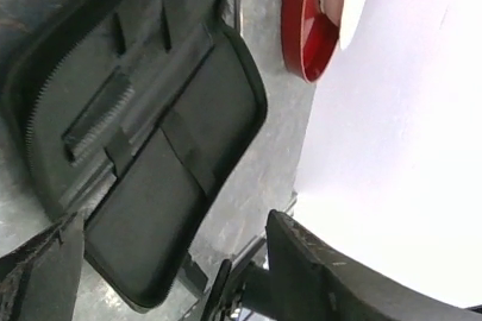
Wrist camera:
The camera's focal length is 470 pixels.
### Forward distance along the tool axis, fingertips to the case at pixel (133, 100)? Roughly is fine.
13 centimeters

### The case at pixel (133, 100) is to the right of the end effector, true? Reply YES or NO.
NO

